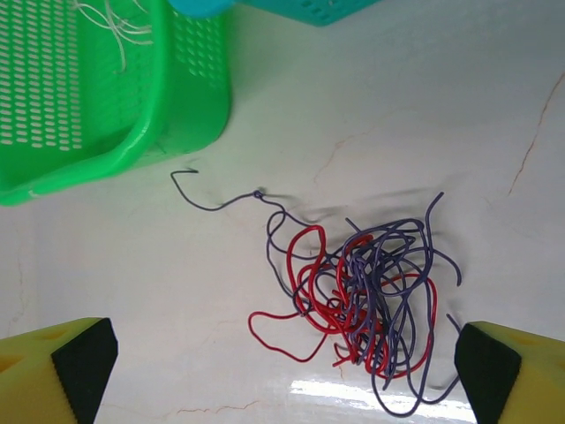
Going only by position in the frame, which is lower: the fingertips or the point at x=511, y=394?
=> The point at x=511, y=394
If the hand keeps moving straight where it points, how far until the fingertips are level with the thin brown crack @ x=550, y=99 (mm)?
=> 111mm
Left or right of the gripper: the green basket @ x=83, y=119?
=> Left
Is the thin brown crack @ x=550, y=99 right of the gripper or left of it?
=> Right
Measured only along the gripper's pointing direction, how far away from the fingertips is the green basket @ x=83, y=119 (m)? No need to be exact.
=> 0.31m
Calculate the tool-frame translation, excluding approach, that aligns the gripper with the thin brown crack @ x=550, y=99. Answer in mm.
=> 132mm to the right and 45mm up
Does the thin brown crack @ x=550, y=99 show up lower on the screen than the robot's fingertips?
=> No
